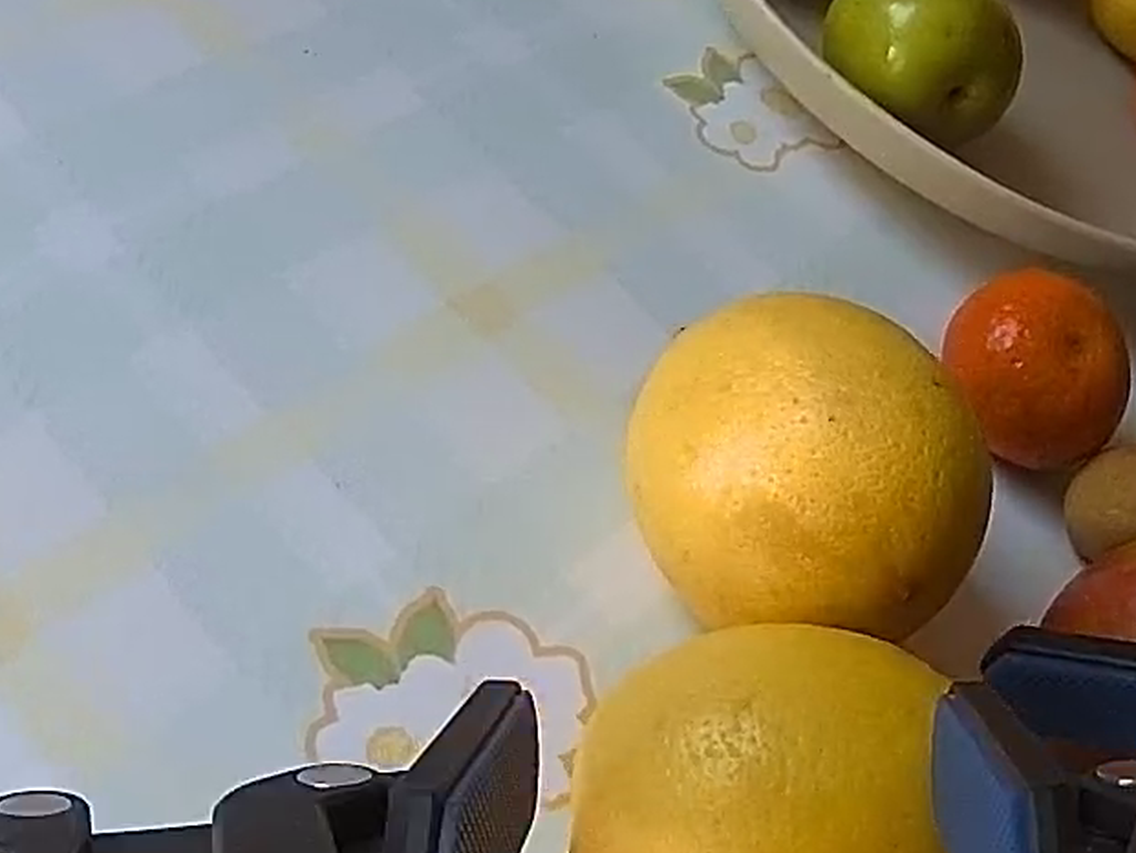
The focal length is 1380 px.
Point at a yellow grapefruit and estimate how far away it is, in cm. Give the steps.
Pixel: (805, 464)
Edges: (624, 452), (989, 476)
Size in pixels = sqrt((989 - 624)**2 + (476 - 452)**2) = 366 px
Actual size ~ 5.6 cm
Depth = focal length * actual size / size in pixels = 1380 * 5.6 / 366 = 21.1 cm
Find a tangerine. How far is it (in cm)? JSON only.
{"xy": [1039, 372], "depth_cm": 26.3}
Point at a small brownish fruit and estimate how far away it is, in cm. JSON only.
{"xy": [1125, 496], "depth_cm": 25.9}
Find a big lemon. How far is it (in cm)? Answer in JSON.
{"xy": [756, 820], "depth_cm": 15.9}
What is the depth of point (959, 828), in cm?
13.1
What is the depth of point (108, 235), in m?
0.227
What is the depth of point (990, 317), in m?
0.269
